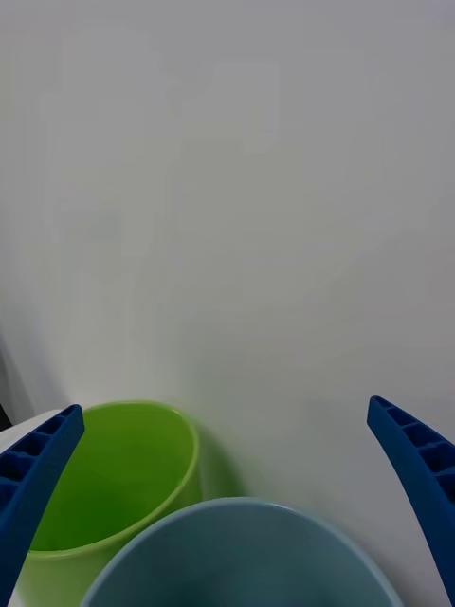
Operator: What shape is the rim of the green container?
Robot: The rim of the green container is round.
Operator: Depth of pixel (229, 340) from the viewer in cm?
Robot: 28.1 centimetres from the camera.
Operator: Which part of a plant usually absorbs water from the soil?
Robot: The roots
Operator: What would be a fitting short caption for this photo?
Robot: Two colorful containers by a pale wall
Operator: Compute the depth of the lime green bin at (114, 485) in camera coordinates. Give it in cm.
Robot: The lime green bin at (114, 485) sits about 38.7 centimetres away.
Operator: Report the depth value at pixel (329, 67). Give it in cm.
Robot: 16.8 centimetres, roughly.
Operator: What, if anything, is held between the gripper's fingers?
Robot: The gripper isn't holding anything.
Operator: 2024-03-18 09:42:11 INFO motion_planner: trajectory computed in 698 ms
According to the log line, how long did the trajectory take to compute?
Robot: The trajectory took 698 ms to compute.
